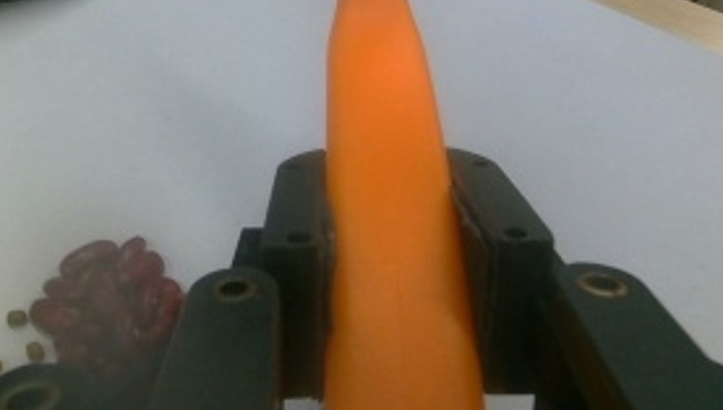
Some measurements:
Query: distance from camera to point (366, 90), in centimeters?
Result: Roughly 9.0 centimeters from the viewpoint.
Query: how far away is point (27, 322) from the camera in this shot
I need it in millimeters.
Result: 148 millimeters or so.
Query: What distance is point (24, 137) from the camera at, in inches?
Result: It's 7.5 inches away.
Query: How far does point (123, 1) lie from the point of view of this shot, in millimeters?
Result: 257 millimeters, roughly.
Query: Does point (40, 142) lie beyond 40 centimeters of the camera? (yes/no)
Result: no
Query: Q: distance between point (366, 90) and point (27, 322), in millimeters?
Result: Best guess: 117 millimeters.
